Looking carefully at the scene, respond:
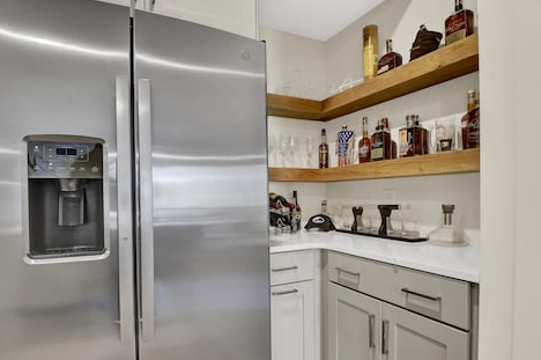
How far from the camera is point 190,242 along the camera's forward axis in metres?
0.97

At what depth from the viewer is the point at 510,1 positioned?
2.75 ft

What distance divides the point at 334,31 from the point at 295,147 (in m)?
0.94

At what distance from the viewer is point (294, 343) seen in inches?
60.0

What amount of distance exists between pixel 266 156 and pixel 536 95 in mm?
782

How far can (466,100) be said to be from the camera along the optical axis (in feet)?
5.29

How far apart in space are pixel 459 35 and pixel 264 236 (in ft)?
4.44

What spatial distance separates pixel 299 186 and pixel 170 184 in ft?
4.72

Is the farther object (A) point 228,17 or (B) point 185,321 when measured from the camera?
(A) point 228,17

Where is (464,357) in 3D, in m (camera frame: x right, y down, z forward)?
(0.64, 0.60, 0.99)

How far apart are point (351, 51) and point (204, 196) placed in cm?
177

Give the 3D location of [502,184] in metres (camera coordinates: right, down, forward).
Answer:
(0.61, 0.02, 0.83)

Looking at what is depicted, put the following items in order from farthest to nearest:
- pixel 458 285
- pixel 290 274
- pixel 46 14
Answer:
pixel 290 274, pixel 458 285, pixel 46 14

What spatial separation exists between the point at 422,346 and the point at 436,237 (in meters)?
0.64

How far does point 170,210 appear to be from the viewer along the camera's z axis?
3.09 ft

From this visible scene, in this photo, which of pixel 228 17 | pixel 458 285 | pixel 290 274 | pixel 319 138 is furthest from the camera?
pixel 319 138

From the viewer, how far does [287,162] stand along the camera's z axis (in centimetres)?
221

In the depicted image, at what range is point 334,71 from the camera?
7.81 feet

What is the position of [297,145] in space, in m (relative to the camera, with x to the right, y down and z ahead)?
(0.20, -0.26, 2.27)

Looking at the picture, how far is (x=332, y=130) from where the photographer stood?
2.36 m

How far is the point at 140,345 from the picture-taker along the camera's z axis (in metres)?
0.86

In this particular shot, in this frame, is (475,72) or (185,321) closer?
(185,321)

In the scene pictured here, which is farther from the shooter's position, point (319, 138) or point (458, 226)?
point (319, 138)
